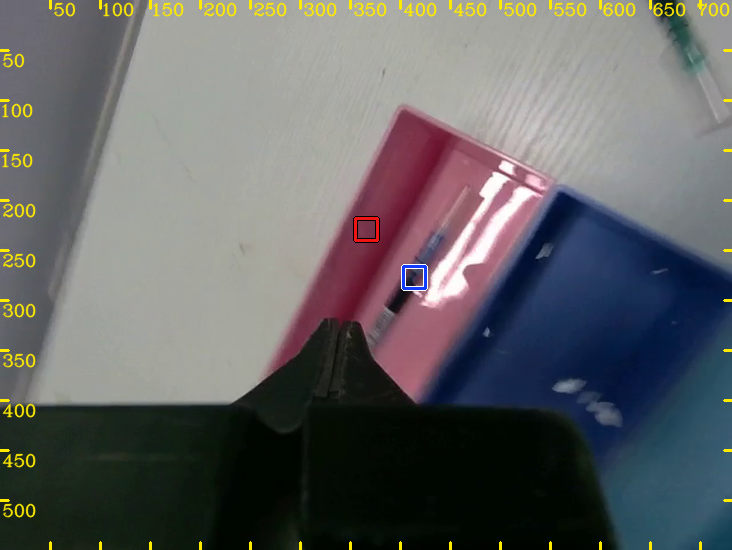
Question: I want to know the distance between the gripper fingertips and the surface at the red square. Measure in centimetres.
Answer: 9.9 cm

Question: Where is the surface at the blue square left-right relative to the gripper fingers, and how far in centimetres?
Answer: 3.9 cm right

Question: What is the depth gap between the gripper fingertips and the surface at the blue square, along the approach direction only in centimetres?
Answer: 8.8 cm

